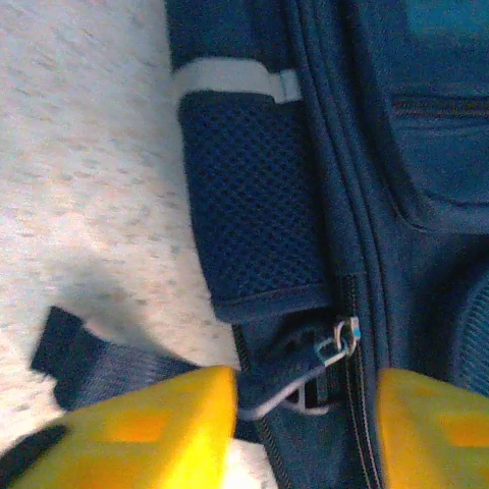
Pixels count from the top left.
> Swiping the zipper track near (419, 106) away from the gripper: left or right, from the camera's view?
Right
> To push the zipper track near (419, 106) toward the black strap near (93, 371), should I put my hand on the right or left side of the zipper track near (419, 106), as seen from the camera?
Right
